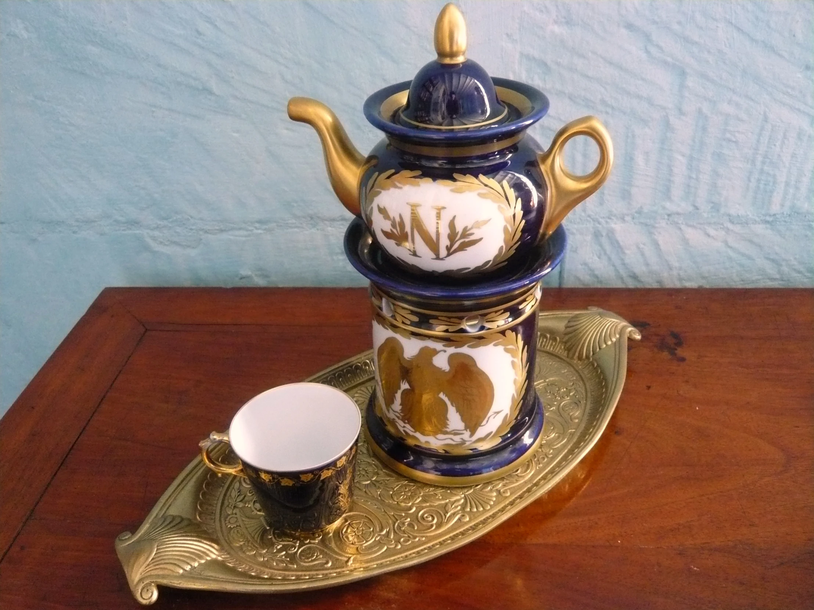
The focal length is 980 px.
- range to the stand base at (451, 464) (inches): 23.4
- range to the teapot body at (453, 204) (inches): 19.8
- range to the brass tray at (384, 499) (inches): 23.0
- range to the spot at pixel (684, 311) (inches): 29.3
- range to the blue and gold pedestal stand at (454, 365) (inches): 22.2
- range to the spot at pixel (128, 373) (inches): 27.7
